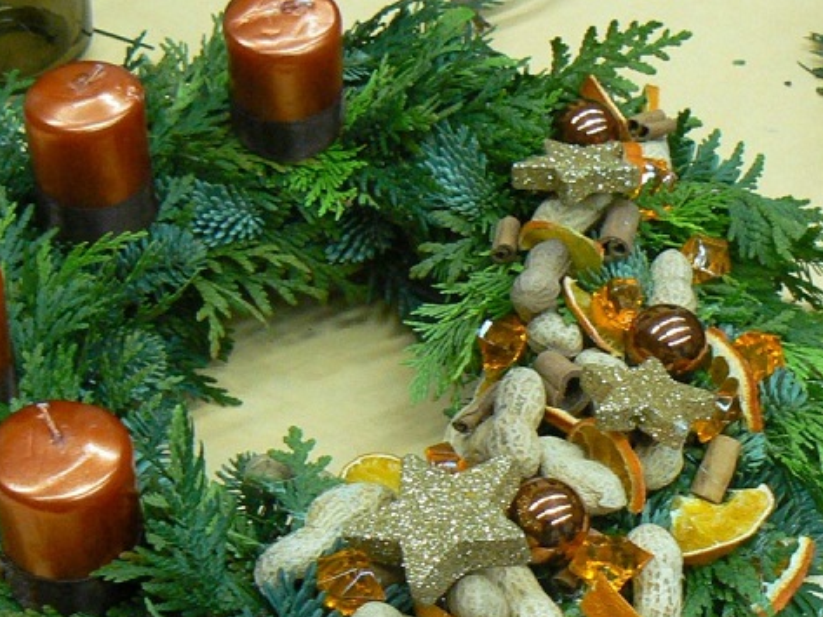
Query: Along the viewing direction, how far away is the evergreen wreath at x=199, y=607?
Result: 81.9 centimetres
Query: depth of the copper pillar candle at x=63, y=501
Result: 80.0 centimetres
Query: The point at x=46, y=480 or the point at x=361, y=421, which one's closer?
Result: The point at x=46, y=480
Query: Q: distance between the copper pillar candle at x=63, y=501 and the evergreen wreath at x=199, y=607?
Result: 5.8 centimetres
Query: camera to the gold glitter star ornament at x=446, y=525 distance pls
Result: 81.3 centimetres
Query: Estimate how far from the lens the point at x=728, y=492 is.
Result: 87.5 centimetres
